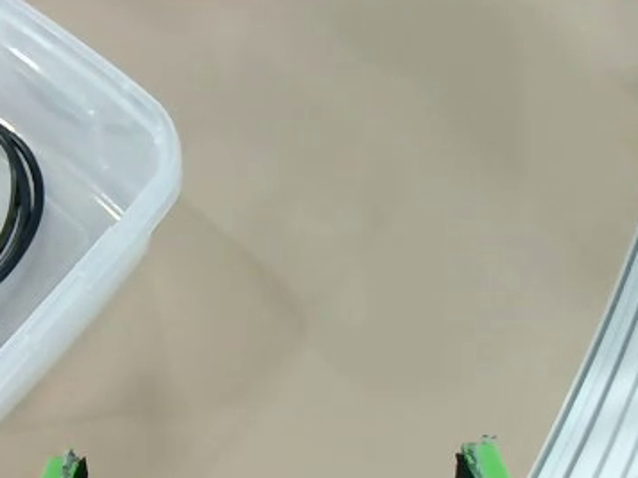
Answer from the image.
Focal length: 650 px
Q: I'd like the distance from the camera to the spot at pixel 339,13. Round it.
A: The spot at pixel 339,13 sits about 49cm away.
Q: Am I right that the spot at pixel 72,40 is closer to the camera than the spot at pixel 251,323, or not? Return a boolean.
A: true
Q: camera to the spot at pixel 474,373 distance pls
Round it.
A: Somewhere near 40cm.
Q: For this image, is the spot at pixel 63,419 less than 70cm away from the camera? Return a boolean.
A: true
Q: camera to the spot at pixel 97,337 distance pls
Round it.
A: About 36cm from the camera.
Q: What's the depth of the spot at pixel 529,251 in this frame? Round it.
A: I'd say 45cm.
